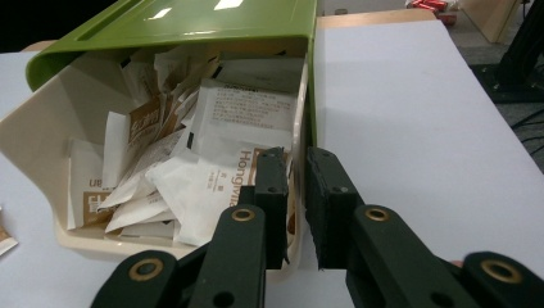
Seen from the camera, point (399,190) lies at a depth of 21 cm.
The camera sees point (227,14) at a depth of 14 cm.
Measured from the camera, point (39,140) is 14 cm away.
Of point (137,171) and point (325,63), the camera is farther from point (325,63).
